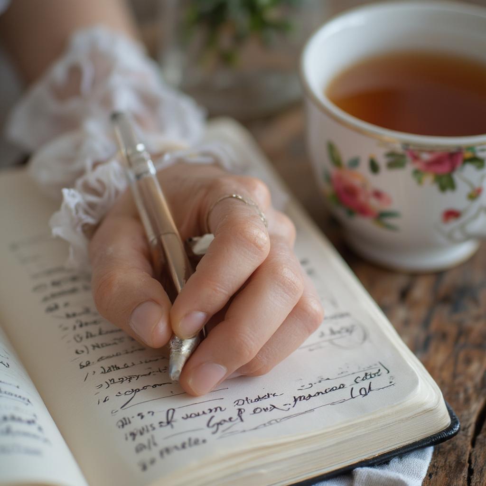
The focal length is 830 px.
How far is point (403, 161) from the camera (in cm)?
34.8
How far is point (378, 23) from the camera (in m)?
0.413
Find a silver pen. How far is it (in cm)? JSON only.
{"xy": [156, 230], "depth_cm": 32.5}
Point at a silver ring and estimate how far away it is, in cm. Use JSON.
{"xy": [242, 200], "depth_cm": 32.2}
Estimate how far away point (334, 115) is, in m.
0.357
